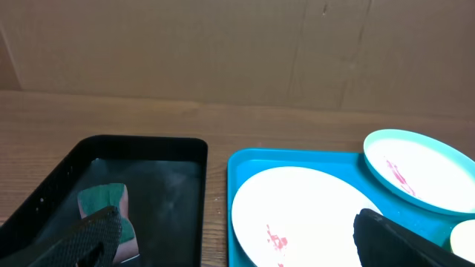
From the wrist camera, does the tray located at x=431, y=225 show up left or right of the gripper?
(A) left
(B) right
B
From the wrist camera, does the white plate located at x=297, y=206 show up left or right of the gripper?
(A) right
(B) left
A
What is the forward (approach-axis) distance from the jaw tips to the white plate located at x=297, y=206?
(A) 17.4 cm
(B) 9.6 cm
A
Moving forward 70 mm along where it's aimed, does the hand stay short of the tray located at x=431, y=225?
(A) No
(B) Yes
B
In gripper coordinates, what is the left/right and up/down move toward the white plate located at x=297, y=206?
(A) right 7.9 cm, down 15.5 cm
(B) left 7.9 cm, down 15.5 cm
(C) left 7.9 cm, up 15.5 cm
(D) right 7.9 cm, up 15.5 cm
A
